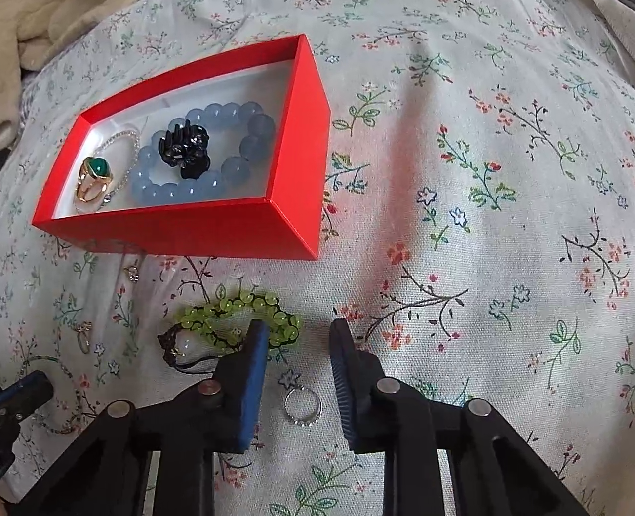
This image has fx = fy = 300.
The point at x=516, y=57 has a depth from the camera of 15.5 centimeters.
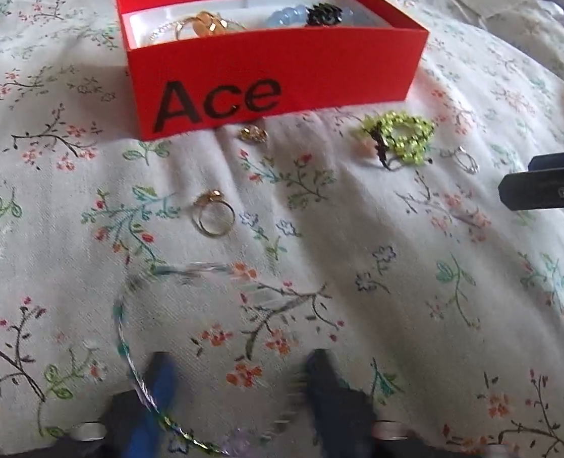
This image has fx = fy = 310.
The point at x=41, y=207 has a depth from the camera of 15.0 centimeters.
